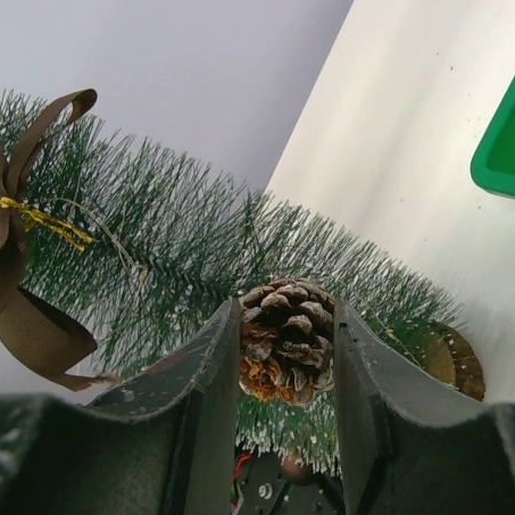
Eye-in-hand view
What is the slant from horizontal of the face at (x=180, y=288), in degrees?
About 79 deg
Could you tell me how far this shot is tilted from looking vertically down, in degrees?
About 64 deg
